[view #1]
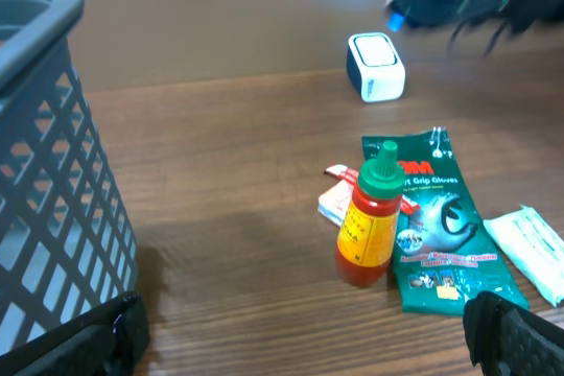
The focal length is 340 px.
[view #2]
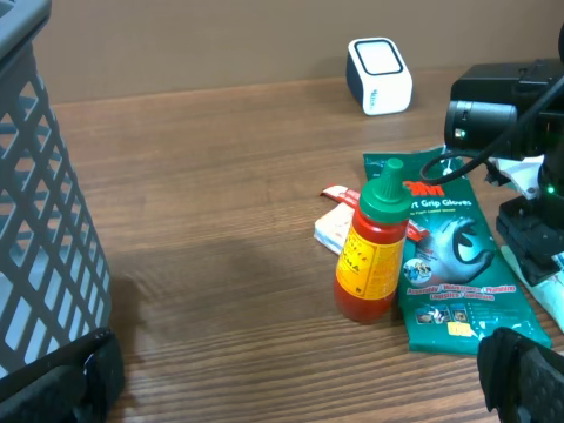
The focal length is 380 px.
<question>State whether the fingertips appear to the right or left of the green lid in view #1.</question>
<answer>Left.</answer>
